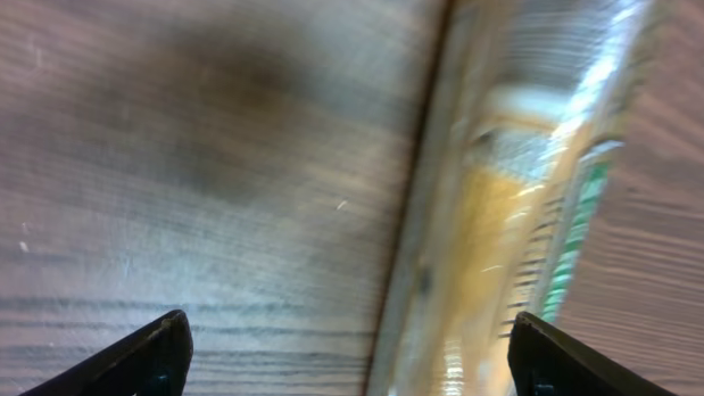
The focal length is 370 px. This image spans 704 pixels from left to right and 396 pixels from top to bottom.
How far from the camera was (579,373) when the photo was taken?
68mm

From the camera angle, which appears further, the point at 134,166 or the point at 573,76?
the point at 573,76

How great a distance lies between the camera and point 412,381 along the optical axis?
6.98 inches

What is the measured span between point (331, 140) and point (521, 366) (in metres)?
0.09

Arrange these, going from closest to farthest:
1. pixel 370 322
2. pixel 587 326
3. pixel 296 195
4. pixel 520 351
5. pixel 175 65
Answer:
pixel 520 351 < pixel 175 65 < pixel 296 195 < pixel 370 322 < pixel 587 326

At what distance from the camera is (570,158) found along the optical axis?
6.24 inches

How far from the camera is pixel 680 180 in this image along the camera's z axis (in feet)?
0.57

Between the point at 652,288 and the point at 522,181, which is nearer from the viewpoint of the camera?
the point at 522,181

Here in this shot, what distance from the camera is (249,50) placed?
12.2cm

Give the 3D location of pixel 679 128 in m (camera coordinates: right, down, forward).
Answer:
(0.148, -0.032, 0.166)

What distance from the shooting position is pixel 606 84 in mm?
152

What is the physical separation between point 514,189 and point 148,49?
0.15 meters

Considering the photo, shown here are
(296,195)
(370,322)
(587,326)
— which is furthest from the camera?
(587,326)

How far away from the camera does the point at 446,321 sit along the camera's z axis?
0.17 m

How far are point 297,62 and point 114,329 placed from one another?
0.12 meters

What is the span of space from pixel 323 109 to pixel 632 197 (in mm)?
151

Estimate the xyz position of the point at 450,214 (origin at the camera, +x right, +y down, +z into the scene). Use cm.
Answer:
(4.1, 0.7, 15.5)

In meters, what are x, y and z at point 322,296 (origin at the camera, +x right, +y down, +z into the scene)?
(-0.012, 0.041, 0.154)

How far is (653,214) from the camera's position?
0.583 ft

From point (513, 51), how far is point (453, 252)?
0.274 ft

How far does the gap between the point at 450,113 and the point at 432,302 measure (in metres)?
0.08

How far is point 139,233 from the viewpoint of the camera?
13.1 centimetres

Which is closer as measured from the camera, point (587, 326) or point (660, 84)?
point (660, 84)
